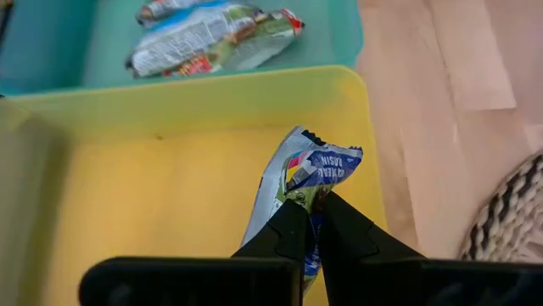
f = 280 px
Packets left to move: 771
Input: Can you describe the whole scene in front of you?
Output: My dark gripper is holding a crumpled silver and blue wrapper over a yellow bin. Behind it is a teal bin with more colourful packets in it. Both sit on a light wooden surface, with part of a round woven item at the right edge.
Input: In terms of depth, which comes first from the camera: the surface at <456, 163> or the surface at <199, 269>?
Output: surface at <199, 269>
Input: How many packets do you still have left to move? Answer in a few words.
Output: 771 packets
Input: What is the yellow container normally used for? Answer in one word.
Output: Storage
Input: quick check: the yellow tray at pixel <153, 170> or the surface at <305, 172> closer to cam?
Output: surface at <305, 172>
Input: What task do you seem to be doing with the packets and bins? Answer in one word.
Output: Sorting
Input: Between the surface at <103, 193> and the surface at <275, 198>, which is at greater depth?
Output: surface at <103, 193>
